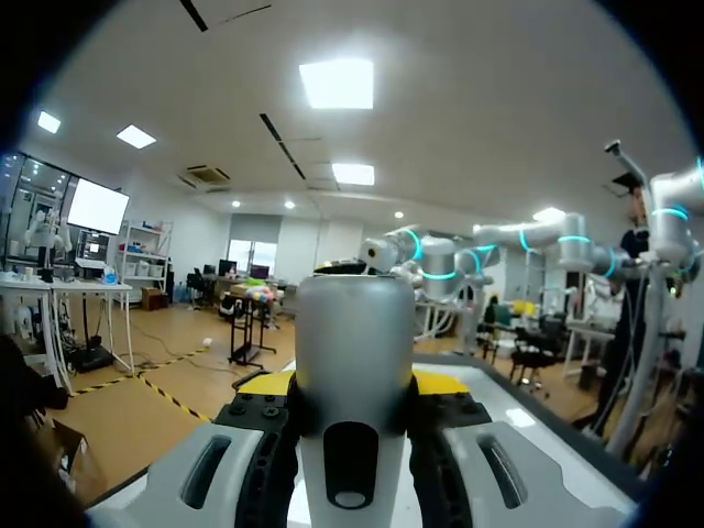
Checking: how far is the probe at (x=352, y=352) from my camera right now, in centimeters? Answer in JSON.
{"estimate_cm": 8}
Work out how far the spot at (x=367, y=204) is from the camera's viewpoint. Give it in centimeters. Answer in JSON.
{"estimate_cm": 429}
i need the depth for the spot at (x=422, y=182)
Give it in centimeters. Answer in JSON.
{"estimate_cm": 326}
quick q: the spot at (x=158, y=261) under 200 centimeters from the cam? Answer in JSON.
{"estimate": false}
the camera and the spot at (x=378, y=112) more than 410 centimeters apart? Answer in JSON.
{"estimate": false}
